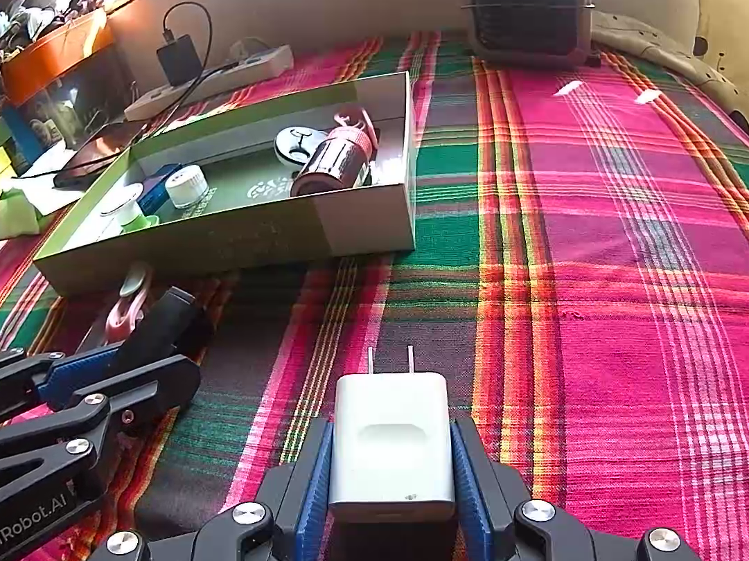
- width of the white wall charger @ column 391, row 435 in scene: 3.1 centimeters
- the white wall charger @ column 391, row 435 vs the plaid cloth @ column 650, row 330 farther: the plaid cloth
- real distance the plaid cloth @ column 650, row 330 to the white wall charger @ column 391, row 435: 10.5 centimeters
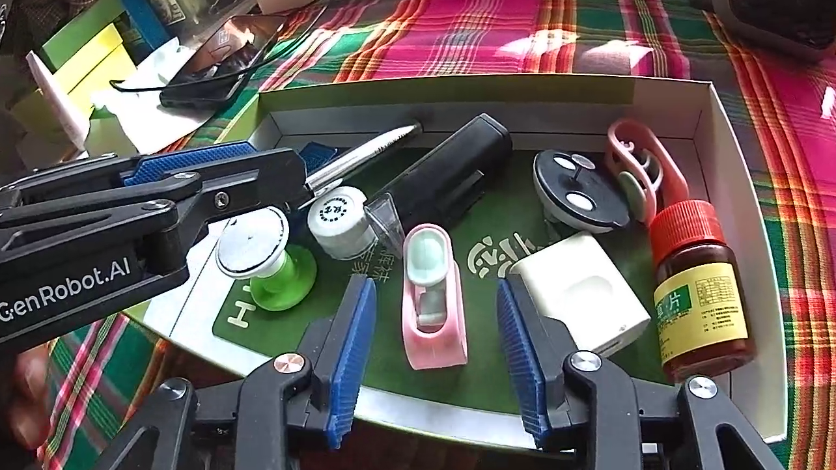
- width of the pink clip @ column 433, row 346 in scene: 1.9 centimeters
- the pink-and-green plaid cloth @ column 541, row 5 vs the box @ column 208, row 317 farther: the pink-and-green plaid cloth
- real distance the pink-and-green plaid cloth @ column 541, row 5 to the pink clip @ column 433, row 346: 28.1 centimeters
